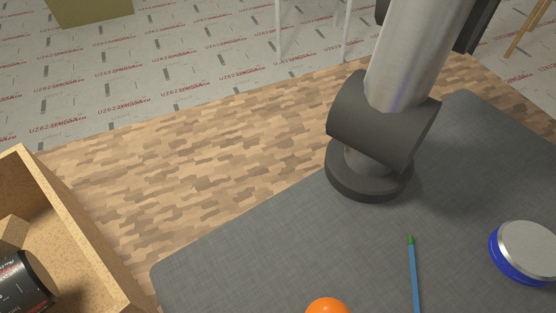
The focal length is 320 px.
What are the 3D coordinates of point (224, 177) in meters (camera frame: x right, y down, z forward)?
(-0.092, 0.037, 0.541)

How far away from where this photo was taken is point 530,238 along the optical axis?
424 mm

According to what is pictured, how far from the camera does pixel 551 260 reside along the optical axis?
40.5 centimetres

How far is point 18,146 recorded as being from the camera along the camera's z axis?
438 millimetres

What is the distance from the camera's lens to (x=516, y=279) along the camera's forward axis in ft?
1.361

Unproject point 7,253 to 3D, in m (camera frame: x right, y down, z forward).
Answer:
(-0.294, 0.105, 0.345)

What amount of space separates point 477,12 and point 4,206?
66.6cm

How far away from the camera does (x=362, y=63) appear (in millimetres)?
719

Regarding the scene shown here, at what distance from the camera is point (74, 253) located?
18.26 inches

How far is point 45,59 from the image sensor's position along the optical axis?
2.044 meters

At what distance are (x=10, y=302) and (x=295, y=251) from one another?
326 millimetres

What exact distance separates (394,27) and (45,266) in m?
0.561

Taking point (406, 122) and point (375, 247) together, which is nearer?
point (406, 122)

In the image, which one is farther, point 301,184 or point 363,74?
point 301,184

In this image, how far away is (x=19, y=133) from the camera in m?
1.651

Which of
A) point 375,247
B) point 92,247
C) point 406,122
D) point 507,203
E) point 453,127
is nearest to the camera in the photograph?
point 92,247

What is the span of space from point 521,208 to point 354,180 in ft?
0.858
